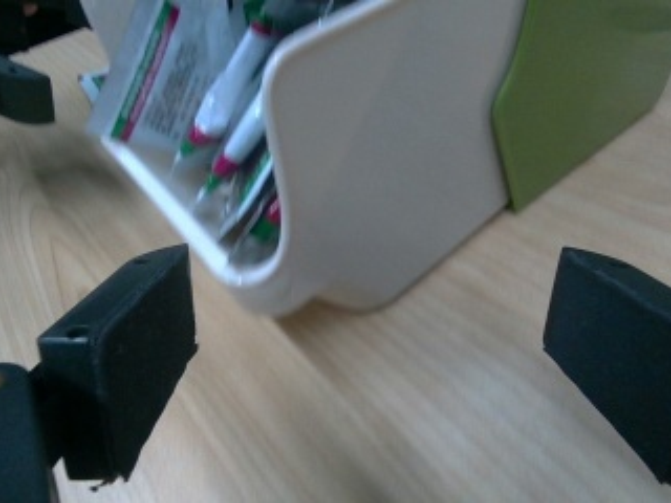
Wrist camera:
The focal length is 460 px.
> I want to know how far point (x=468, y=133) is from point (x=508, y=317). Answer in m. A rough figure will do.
Approx. 0.07 m.
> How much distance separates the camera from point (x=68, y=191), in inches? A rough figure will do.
Approx. 10 in.
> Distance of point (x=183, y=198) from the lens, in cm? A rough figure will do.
Approx. 16 cm.
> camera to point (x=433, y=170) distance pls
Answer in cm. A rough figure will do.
Approx. 15 cm.
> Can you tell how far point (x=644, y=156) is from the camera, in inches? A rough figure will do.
Approx. 9 in.
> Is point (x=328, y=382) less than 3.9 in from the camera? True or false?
False.
